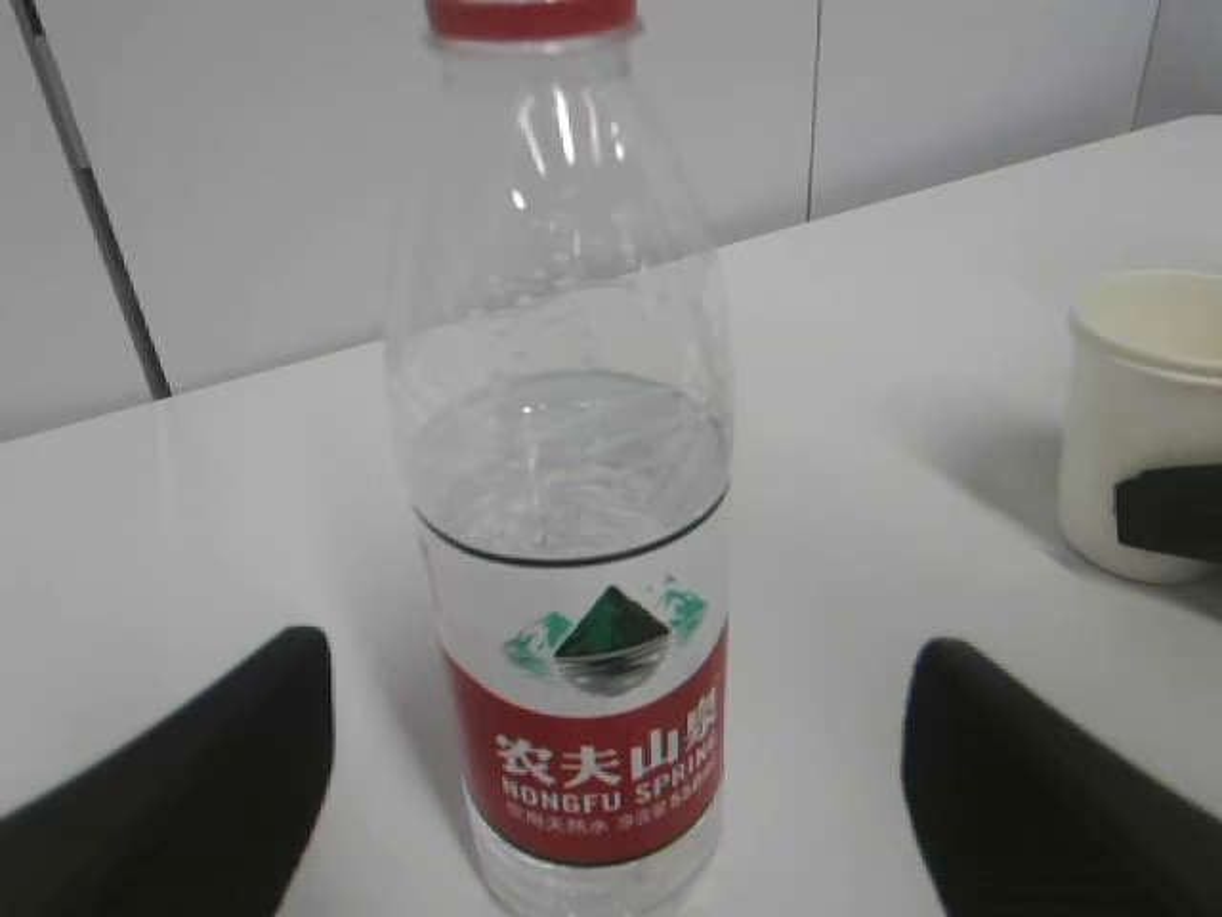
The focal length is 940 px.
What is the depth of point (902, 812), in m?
0.246
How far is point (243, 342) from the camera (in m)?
0.468
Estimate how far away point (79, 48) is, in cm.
37.7
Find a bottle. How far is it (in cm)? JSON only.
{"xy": [562, 386], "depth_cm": 14.9}
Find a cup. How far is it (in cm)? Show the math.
Pixel: (1142, 415)
Opposite edges: (1140, 272), (1140, 579)
Apparent span = 579 - 272 = 307 px
Actual span: about 10.1 cm
Depth = focal length * actual span / apparent span = 940 * 10.1 / 307 = 30.9 cm
